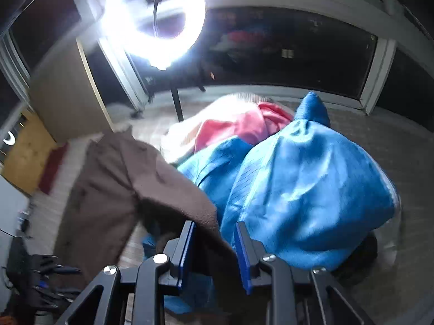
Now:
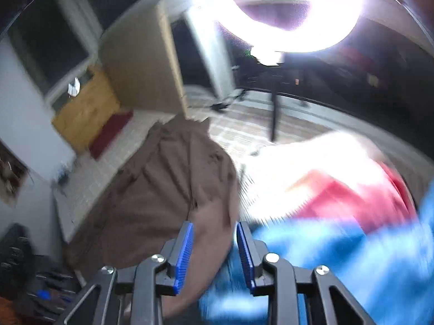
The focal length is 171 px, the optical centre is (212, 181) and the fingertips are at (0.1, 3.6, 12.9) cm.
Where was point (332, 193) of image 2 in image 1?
[217, 130]
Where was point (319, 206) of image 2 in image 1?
[209, 141]
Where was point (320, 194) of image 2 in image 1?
[209, 134]
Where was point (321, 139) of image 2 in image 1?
[212, 104]
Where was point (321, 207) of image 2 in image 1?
[211, 141]
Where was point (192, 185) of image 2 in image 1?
[130, 176]
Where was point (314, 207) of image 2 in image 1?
[206, 143]
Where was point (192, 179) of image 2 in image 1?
[128, 172]
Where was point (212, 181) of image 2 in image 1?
[142, 167]
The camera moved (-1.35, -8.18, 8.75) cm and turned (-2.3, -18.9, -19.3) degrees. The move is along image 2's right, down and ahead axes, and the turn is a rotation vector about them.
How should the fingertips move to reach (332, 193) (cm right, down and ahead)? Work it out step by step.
In image 1: (217, 130)
Lens distortion: too large to triangulate
Depth ≈ 14.7 cm
Right of the camera ≈ 12.7 cm
Down from the camera ≈ 1.3 cm
From the fingertips = (right, down, depth) - fingertips = (12.7, 1.3, 14.7) - (0.1, 3.6, 12.9) = (12.6, -2.3, 1.8) cm
Between the fingers? no
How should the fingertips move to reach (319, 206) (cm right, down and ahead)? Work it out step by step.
In image 1: (209, 141)
Lens distortion: too large to triangulate
Depth ≈ 14.8 cm
Right of the camera ≈ 10.9 cm
Down from the camera ≈ 2.5 cm
From the fingertips = (right, down, depth) - fingertips = (10.9, 2.5, 14.8) - (0.1, 3.6, 12.9) = (10.8, -1.1, 1.9) cm
Between the fingers? no
